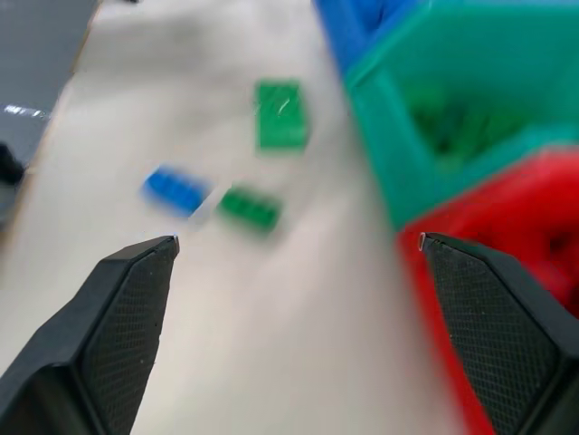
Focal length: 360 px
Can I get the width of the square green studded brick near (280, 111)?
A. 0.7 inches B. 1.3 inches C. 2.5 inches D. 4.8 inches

B

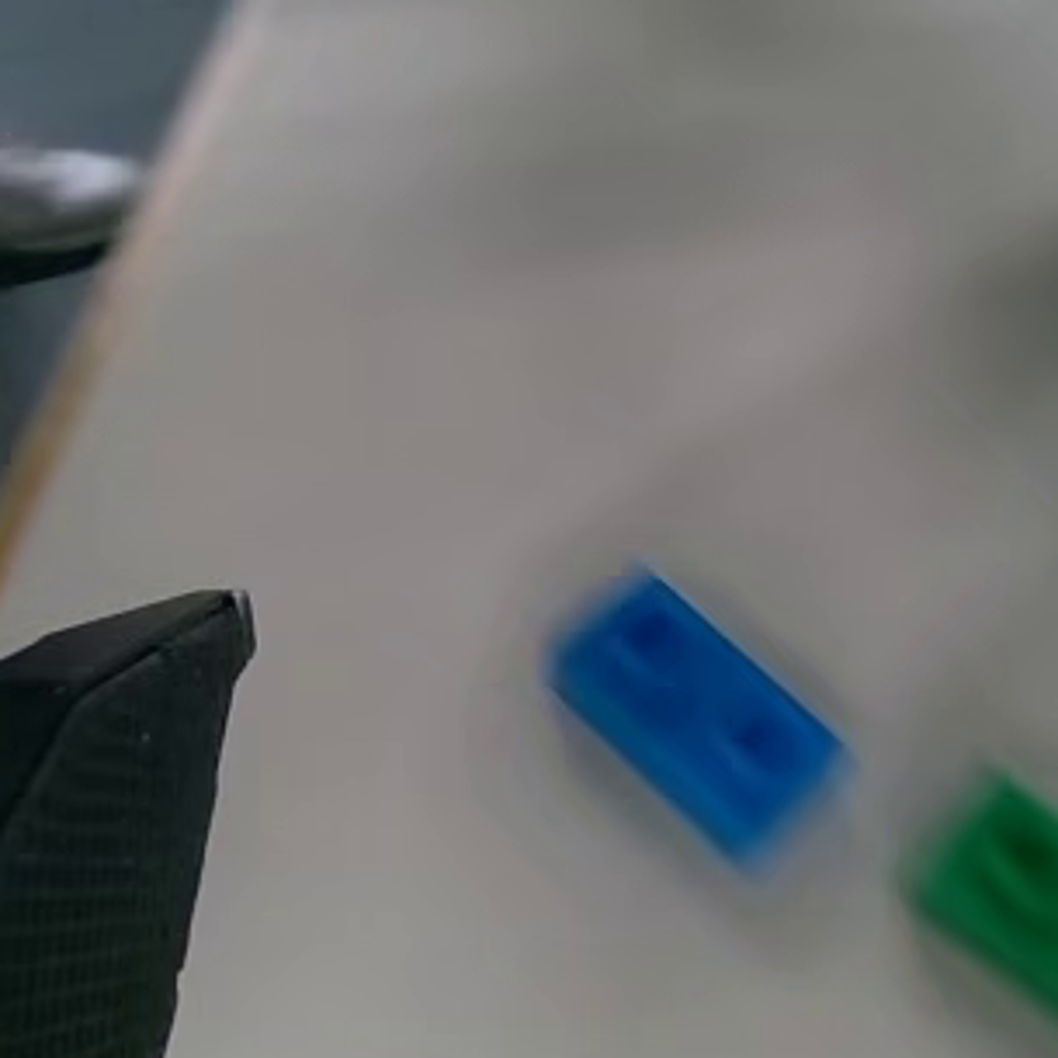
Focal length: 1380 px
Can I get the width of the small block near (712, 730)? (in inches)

0.7 inches

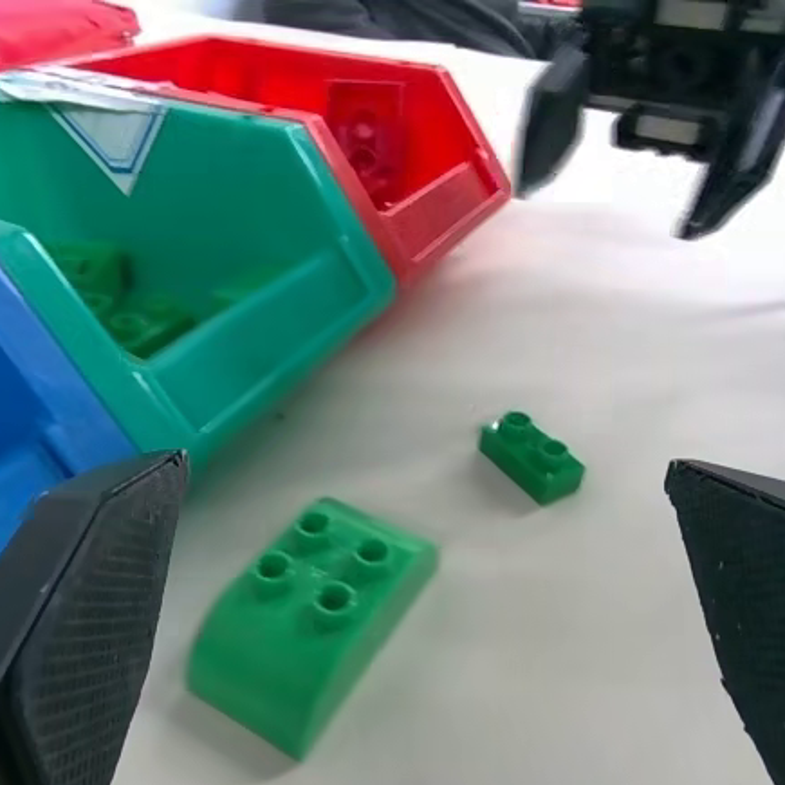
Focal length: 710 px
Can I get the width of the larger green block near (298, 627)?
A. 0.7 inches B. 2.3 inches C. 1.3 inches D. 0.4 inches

C

